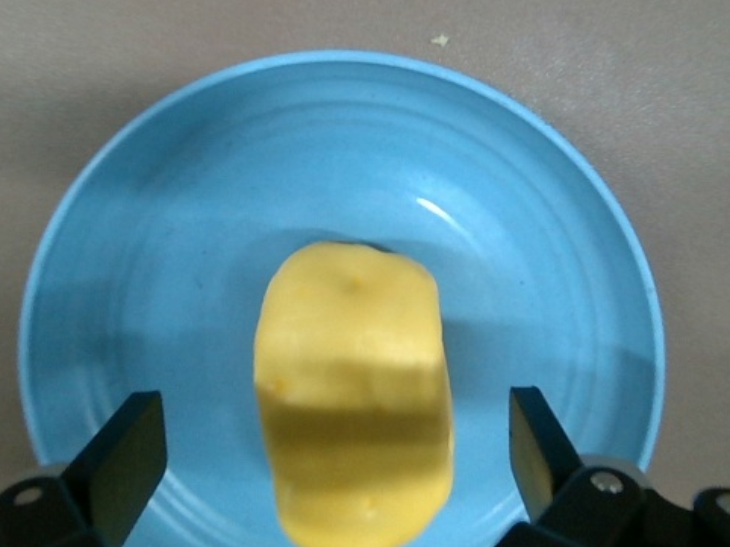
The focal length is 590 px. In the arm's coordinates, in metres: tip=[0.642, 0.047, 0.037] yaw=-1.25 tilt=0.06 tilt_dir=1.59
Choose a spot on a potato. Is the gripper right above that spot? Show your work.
Potato: at (350, 391)
Where the gripper would land: (337, 402)
Gap right in the image ≈ 0.004 m
Gap up in the image ≈ 0.007 m
Image right, in the arm's axes = (cos(yaw), sin(yaw)) = (cos(-1.25), sin(-1.25)) = (0.315, -0.949)
Image up, in the arm's axes = (-sin(yaw), cos(yaw)) = (0.949, 0.315)
Move = gap right · image right + gap up · image up = 0.004 · (0.315, -0.949) + 0.007 · (0.949, 0.315) = (0.008, -0.002) m
Target = tip + move = (0.642, 0.047) + (0.008, -0.002) = (0.650, 0.045) m
Distance to move = √(0.008² + (-0.002)²) = 0.008 m
Lined up (within 0.02 m)? 0.008 < 0.02, so yes
